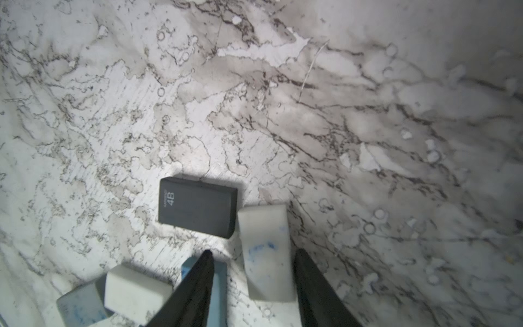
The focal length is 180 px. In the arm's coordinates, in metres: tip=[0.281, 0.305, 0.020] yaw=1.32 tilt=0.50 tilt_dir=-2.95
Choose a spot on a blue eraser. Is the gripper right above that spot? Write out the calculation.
Blue eraser: at (216, 292)
Where the gripper would land: (256, 263)
Error right in the image: about -0.022 m
Error up in the image: about -0.019 m
Image right, in the arm's axes = (cos(yaw), sin(yaw)) = (cos(1.32), sin(1.32)) = (0.248, 0.969)
Image up, in the arm's axes = (-sin(yaw), cos(yaw)) = (-0.969, 0.248)
Move = error right * image right + error up * image up = -0.022 * (0.248, 0.969) + (-0.019) * (-0.969, 0.248) = (0.013, -0.026) m
New position = tip + move = (0.281, 0.305) + (0.013, -0.026) = (0.294, 0.279) m
Distance to move = sqrt(0.013^2 + (-0.026)^2) = 0.029 m
Lined up (within 0.02 m)? 0.029 >= 0.02, so no
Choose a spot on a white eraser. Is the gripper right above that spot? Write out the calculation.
White eraser: at (264, 225)
Where the gripper would land: (256, 263)
Error right in the image: about 0.004 m
Error up in the image: about 0.020 m
Image right, in the arm's axes = (cos(yaw), sin(yaw)) = (cos(1.32), sin(1.32)) = (0.248, 0.969)
Image up, in the arm's axes = (-sin(yaw), cos(yaw)) = (-0.969, 0.248)
Move = error right * image right + error up * image up = 0.004 * (0.248, 0.969) + 0.020 * (-0.969, 0.248) = (-0.018, 0.009) m
New position = tip + move = (0.281, 0.305) + (-0.018, 0.009) = (0.263, 0.314) m
Distance to move = sqrt((-0.018)^2 + 0.009^2) = 0.02012 m
Lined up (within 0.02 m)? 0.02012 >= 0.02, so no
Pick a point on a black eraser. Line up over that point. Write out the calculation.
Black eraser: at (197, 206)
Where the gripper would land: (256, 263)
Error right in the image: about -0.033 m
Error up in the image: about 0.026 m
Image right, in the arm's axes = (cos(yaw), sin(yaw)) = (cos(1.32), sin(1.32)) = (0.248, 0.969)
Image up, in the arm's axes = (-sin(yaw), cos(yaw)) = (-0.969, 0.248)
Move = error right * image right + error up * image up = -0.033 * (0.248, 0.969) + 0.026 * (-0.969, 0.248) = (-0.033, -0.026) m
New position = tip + move = (0.281, 0.305) + (-0.033, -0.026) = (0.248, 0.279) m
Distance to move = sqrt((-0.033)^2 + (-0.026)^2) = 0.042 m
Lined up to begin with (within 0.02 m)? 0.042 >= 0.02, so no
